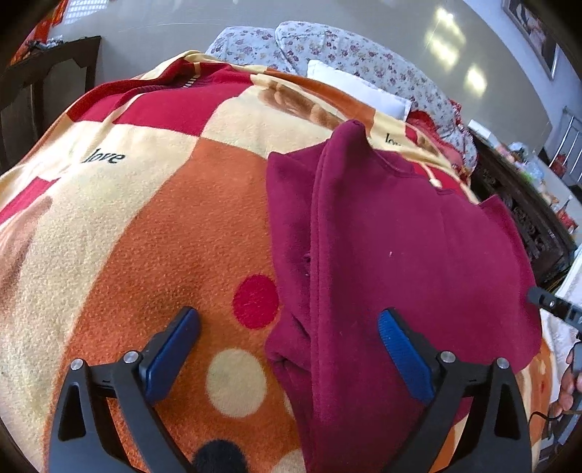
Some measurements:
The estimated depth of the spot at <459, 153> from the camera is 0.712 metres.
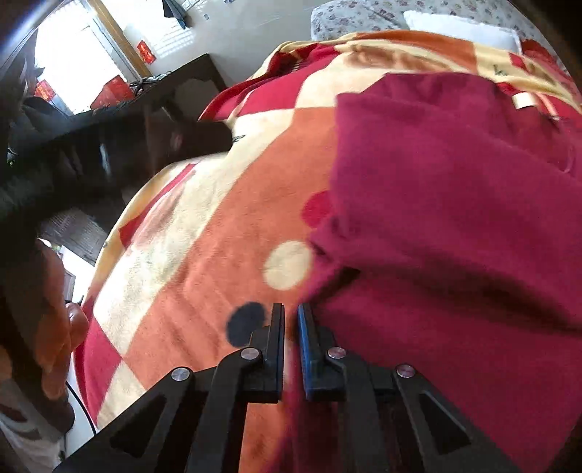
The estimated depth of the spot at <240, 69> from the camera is 1.136 metres.
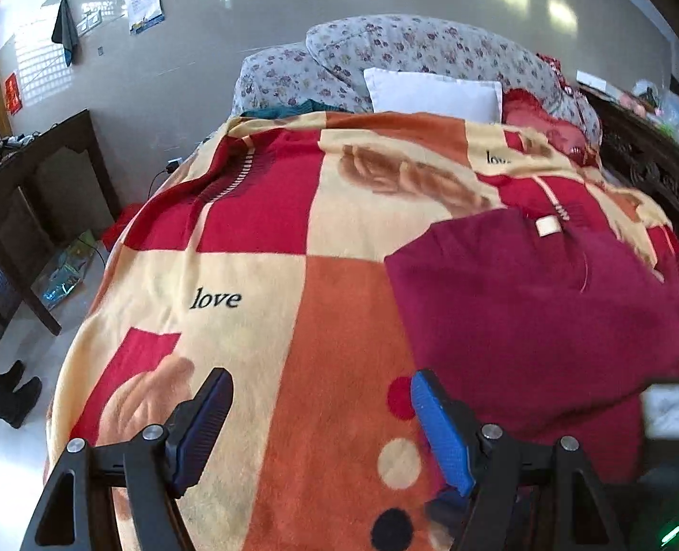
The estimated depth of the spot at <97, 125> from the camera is 0.959 metres.
